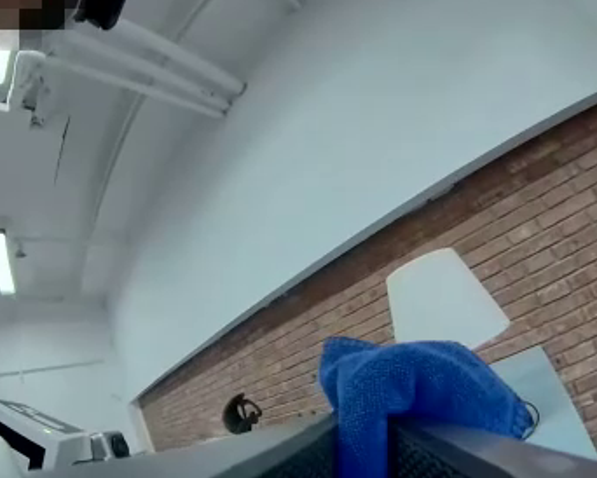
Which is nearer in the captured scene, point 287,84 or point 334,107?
point 334,107

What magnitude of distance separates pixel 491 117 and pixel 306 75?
3.333ft

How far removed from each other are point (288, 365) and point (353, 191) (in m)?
0.995

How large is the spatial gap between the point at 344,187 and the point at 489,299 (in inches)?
32.94

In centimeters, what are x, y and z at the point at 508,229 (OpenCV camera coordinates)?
(74.2, -6.6, 76.4)

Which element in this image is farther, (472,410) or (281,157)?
(281,157)

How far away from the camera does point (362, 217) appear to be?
1.037m

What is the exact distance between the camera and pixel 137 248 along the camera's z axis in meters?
2.959

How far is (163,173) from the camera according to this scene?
2.604 metres

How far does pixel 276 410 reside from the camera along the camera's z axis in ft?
4.645

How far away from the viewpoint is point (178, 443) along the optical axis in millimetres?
2408

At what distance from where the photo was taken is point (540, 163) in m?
0.715

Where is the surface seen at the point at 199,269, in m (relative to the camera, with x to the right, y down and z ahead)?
(-0.693, 0.197, 1.861)

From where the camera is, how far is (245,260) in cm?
150.8

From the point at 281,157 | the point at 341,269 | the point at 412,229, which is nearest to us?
the point at 412,229

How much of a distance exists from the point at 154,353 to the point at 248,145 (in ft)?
7.160

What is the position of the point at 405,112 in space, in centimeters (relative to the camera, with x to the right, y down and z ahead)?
(40.0, -52.1, 97.5)

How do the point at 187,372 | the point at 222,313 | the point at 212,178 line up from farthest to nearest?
1. the point at 187,372
2. the point at 212,178
3. the point at 222,313

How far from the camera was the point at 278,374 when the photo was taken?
1433mm

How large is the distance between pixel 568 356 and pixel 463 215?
2.165 feet

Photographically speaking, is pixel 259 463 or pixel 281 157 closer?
pixel 259 463

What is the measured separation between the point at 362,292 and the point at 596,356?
975mm

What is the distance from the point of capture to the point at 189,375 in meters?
2.179
